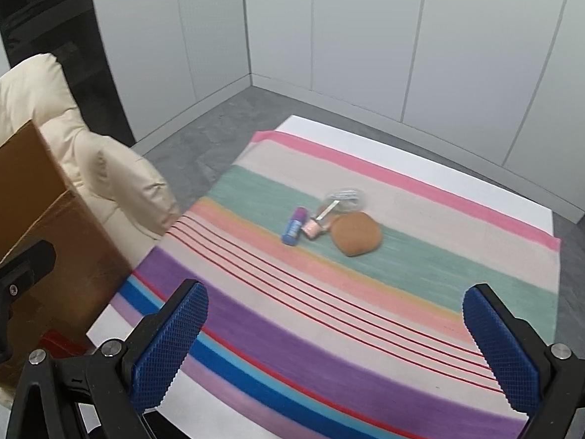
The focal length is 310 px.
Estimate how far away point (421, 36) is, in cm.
96.3
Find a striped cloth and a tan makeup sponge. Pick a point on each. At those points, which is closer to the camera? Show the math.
Striped cloth: at (355, 359), depth ≈ 29.6 cm
Tan makeup sponge: at (355, 233), depth ≈ 39.4 cm
Compare the depths: 29.6 < 39.4
Closer: striped cloth
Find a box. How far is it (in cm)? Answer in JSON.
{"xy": [93, 265], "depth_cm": 28.3}
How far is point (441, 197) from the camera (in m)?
0.463
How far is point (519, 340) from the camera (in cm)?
6.8
